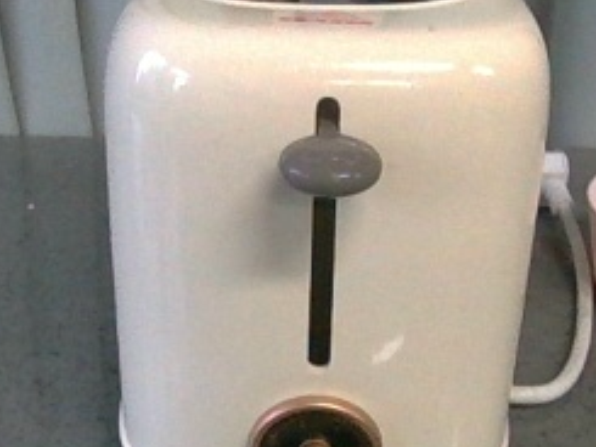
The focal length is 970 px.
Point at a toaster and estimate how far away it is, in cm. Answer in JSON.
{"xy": [324, 154], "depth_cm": 22.2}
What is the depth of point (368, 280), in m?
0.259
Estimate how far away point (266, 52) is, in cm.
24.0
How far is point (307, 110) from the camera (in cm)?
23.9
